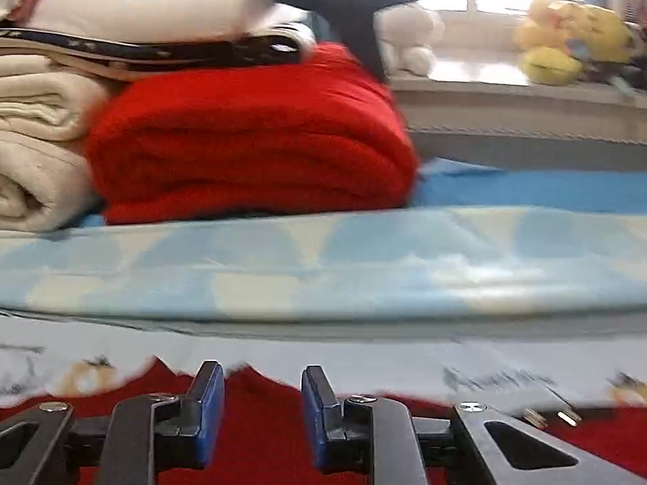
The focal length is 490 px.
Before the grasp: does the red knit garment near (302, 138) fit within a 20 cm grip aperture? Reply YES or NO.

NO

Work out how far the light blue sheet near (416, 262) is from the camera's viewpoint.

Around 66.3 cm

Taking depth into account, what's the distance between the red knit garment near (302, 138) and the light blue sheet near (416, 262)?

Around 25.5 cm

Need depth of the red knit garment near (302, 138) from the camera.

Around 73.9 cm

